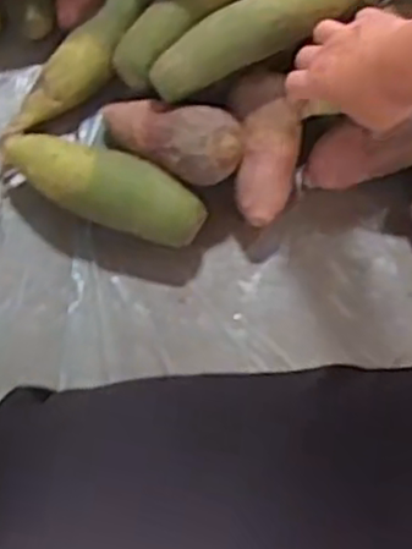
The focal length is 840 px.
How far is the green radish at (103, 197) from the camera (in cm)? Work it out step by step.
Endpoints: (1, 146), (204, 223)
Physical span: about 18.7 cm
Span in pixels = sqrt((204 - 1)^2 + (223 - 146)^2) = 217 px
Distance from the camera = focal length * physical span / span in pixels = 840 * 18.7 / 217 = 72.4 cm
